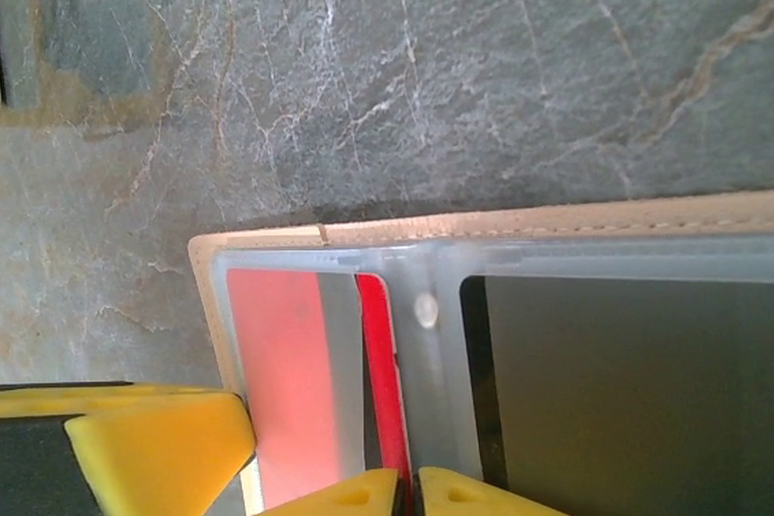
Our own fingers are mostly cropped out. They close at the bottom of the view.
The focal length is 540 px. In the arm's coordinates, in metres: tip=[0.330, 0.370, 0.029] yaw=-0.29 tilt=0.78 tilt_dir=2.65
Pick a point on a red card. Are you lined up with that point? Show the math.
Red card: pixel (382, 363)
Where the gripper would land if lowered vertically: (444, 467)
Error right in the picture ~ -0.008 m
Error up in the picture ~ 0.021 m
Picture right, in the arm's axes = (cos(yaw), sin(yaw)) = (cos(-0.29), sin(-0.29)) = (0.958, -0.286)
Picture up, in the arm's axes = (-sin(yaw), cos(yaw)) = (0.286, 0.958)
Move = error right * picture right + error up * picture up = -0.008 * (0.958, -0.286) + 0.021 * (0.286, 0.958) = (-0.002, 0.022) m
New position = tip + move = (0.330, 0.370) + (-0.002, 0.022) = (0.328, 0.392) m
Distance to move = sqrt((-0.002)**2 + 0.022**2) = 0.022 m
Lined up (within 0.02 m)? 0.022 >= 0.02, so no
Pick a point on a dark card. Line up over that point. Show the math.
Dark card: pixel (648, 418)
Where the gripper would land if lowered vertically: (444, 467)
Error right in the picture ~ 0.035 m
Error up in the picture ~ 0.026 m
Picture right, in the arm's axes = (cos(yaw), sin(yaw)) = (cos(-0.29), sin(-0.29)) = (0.958, -0.286)
Picture up, in the arm's axes = (-sin(yaw), cos(yaw)) = (0.286, 0.958)
Move = error right * picture right + error up * picture up = 0.035 * (0.958, -0.286) + 0.026 * (0.286, 0.958) = (0.041, 0.015) m
New position = tip + move = (0.330, 0.370) + (0.041, 0.015) = (0.371, 0.385) m
Distance to move = sqrt(0.041**2 + 0.015**2) = 0.044 m
Already lined up (within 0.02 m)? 0.044 >= 0.02, so no
